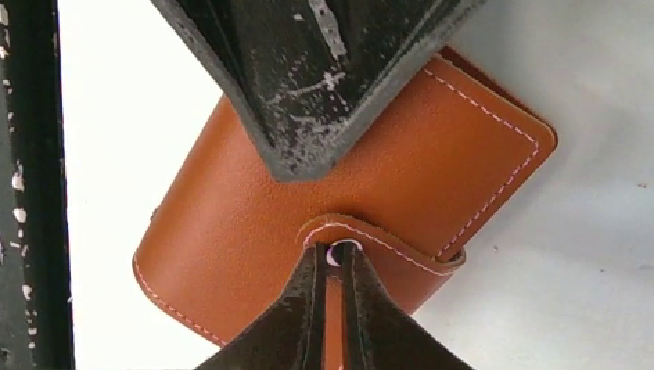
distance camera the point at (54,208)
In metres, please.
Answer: 0.197
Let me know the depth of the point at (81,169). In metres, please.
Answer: 0.186
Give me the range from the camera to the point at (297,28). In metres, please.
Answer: 0.100
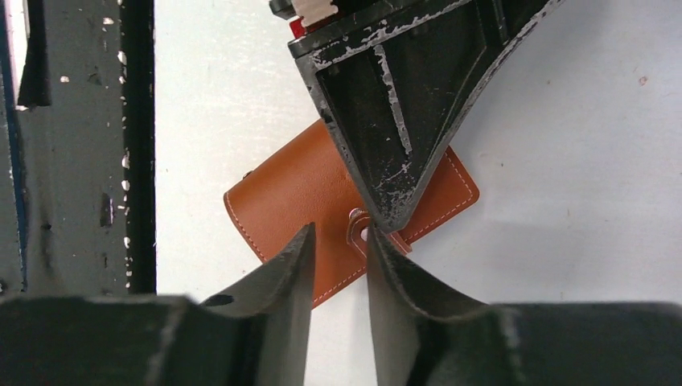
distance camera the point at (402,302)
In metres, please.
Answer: 0.072
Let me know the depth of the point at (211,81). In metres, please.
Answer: 0.179
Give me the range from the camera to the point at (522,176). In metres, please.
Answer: 0.185
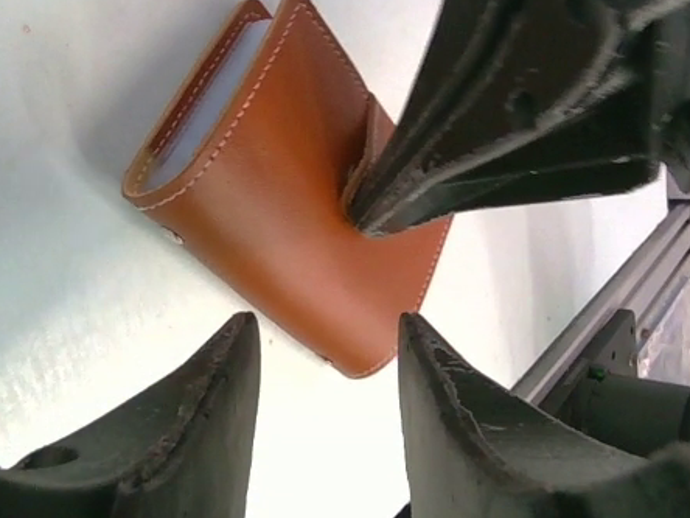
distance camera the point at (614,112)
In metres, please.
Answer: 0.154
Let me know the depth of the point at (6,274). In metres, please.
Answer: 0.147
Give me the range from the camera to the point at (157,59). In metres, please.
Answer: 0.174
